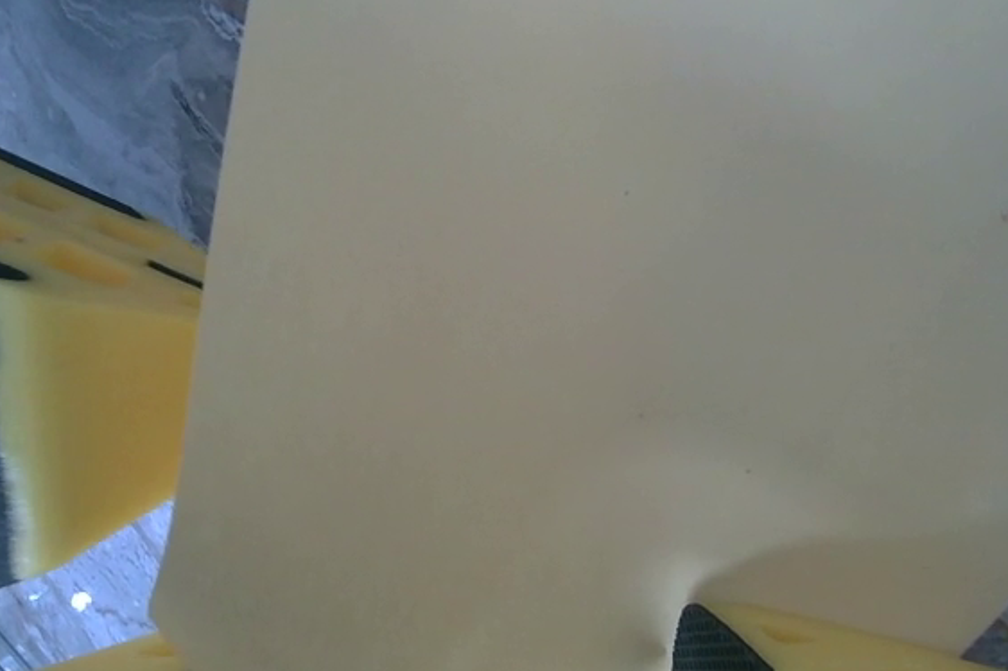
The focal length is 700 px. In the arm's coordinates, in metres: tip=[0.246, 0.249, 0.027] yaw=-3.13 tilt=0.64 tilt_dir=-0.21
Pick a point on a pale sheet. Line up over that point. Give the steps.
Pale sheet: at (616, 298)
Where the gripper would land: (518, 600)
Offset right in the image ≈ 0.012 m
Offset up in the image ≈ 0.044 m
Image right, in the arm's axes = (cos(yaw), sin(yaw)) = (cos(-3.13), sin(-3.13)) = (-1.000, -0.012)
Image up, in the arm's axes = (-sin(yaw), cos(yaw)) = (0.012, -1.000)
Move = offset right × image right + offset up × image up = 0.012 × (-1.000, -0.012) + 0.044 × (0.012, -1.000) = (-0.011, -0.044) m
New position = tip + move = (0.246, 0.249) + (-0.011, -0.044) = (0.235, 0.205) m
Length of the move = √((-0.011)² + (-0.044)²) = 0.045 m
Lined up before moving (within 0.02 m)? 0.045 ≥ 0.02, so no
